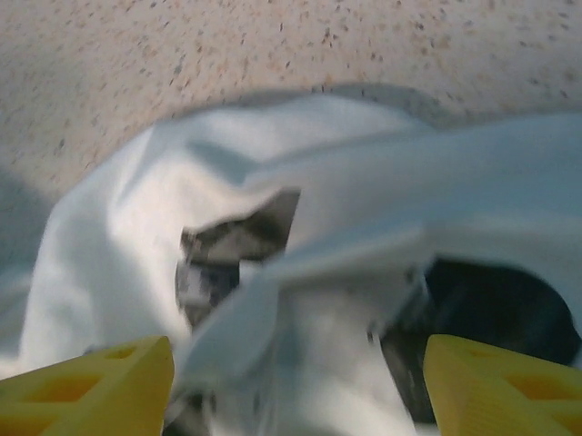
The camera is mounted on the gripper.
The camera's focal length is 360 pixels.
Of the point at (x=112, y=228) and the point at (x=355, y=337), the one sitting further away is the point at (x=112, y=228).
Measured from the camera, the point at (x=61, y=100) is 20 cm away.
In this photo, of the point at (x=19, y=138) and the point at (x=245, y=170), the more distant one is the point at (x=19, y=138).
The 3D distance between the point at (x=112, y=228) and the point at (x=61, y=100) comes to 10 cm.
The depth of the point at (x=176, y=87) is 17 cm.
